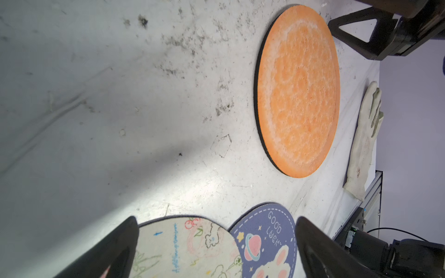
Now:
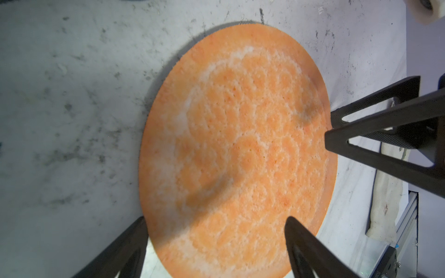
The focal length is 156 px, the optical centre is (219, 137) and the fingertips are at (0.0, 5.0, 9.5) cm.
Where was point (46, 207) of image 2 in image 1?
[163, 71]
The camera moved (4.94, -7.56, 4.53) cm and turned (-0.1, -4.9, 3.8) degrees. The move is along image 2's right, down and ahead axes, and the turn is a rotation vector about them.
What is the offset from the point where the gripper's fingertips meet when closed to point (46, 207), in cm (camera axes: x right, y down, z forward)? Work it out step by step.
Match in image 1: (163, 71)
Lens distortion: small, but non-square pixels can throw off triangulation
Estimated depth ~ 7.5 cm
Right of the camera ~ -8.4 cm
Down from the camera ~ 3.2 cm
Offset = (right, down, depth) - fingertips = (-8.4, 3.2, 7.5) - (0.0, 5.0, 9.5) = (-8.4, -1.8, -2.0) cm
Is that point where the fingertips would close? no
